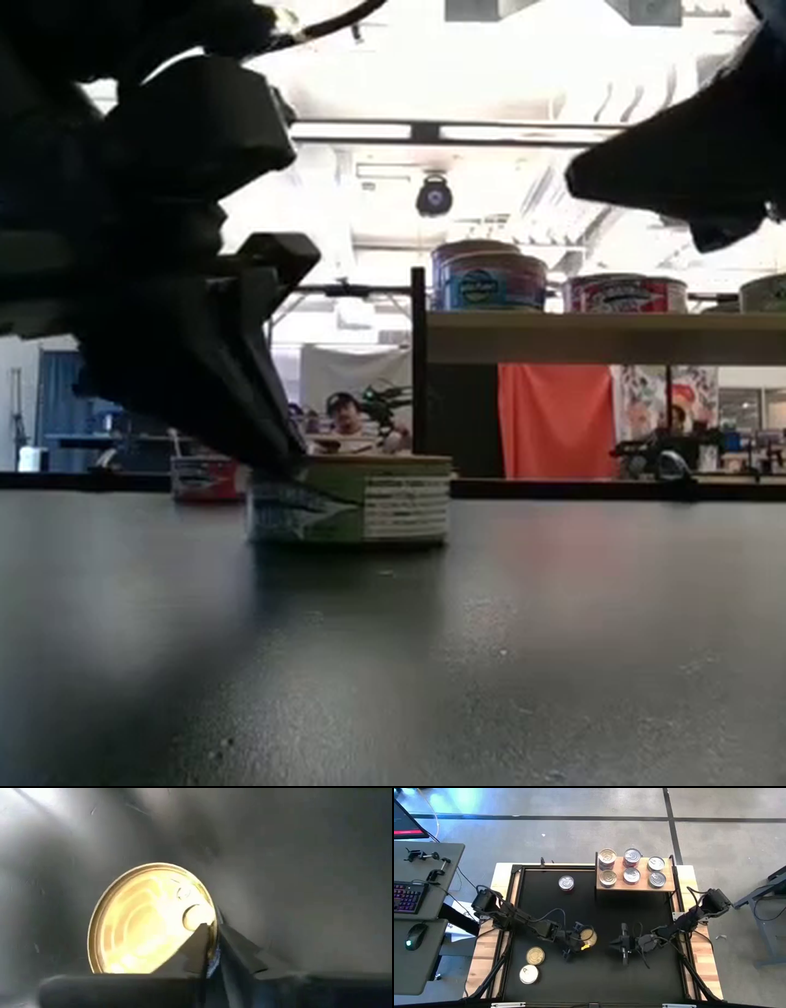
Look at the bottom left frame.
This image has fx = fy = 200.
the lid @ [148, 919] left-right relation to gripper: Left
